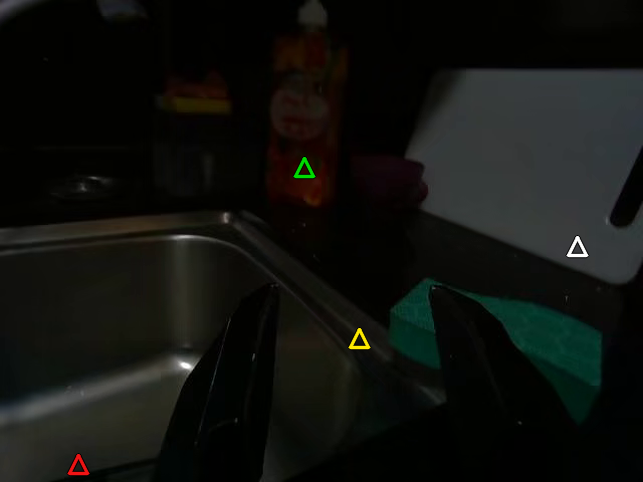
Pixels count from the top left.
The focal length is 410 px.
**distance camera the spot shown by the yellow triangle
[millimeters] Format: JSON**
{"value_mm": 305}

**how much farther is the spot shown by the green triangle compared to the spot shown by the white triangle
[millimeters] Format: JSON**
{"value_mm": 84}

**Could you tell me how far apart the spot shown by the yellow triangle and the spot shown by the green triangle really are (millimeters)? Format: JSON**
{"value_mm": 263}

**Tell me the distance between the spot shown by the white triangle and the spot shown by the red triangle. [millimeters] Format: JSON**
{"value_mm": 559}

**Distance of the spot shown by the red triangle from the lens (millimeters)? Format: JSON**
{"value_mm": 408}

